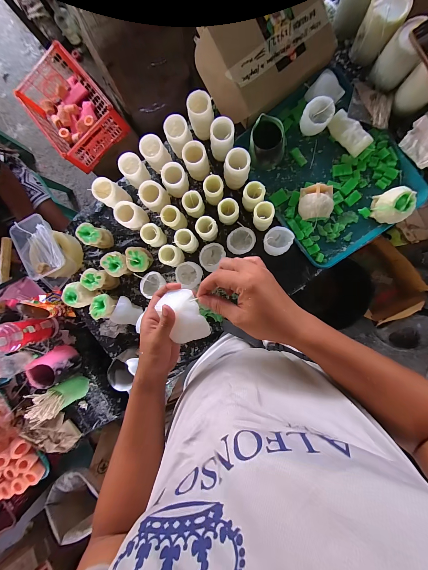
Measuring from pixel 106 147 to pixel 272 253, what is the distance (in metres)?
0.992

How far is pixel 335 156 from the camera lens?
24.32 inches

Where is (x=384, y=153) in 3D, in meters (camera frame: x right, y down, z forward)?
(0.444, -0.343, 0.594)

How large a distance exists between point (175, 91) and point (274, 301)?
4.436 ft

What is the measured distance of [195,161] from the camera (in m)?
0.569

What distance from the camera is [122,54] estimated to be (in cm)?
90.6

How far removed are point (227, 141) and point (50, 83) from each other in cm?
112.7

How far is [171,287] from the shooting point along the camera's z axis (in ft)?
1.252

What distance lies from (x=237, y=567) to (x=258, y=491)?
0.146ft

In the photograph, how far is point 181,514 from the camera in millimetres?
206

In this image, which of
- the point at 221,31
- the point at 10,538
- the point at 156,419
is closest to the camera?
the point at 156,419

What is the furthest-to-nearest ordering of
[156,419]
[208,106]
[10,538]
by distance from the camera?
[10,538]
[208,106]
[156,419]

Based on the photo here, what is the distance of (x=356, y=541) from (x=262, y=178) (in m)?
0.684

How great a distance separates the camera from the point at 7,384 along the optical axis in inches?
28.43

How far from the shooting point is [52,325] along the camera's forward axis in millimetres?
691

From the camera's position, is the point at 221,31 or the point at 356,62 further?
the point at 221,31

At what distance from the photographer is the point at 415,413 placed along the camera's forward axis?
10.35 inches

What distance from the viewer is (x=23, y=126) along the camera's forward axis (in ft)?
4.900

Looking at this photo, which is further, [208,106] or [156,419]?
[208,106]

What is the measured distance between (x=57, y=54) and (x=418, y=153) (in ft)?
4.999

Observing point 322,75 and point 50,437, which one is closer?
point 322,75

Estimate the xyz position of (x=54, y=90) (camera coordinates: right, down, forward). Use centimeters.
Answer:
(-76.0, -92.6, 108.6)

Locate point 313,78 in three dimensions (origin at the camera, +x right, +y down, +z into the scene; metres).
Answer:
(0.250, -0.520, 0.573)
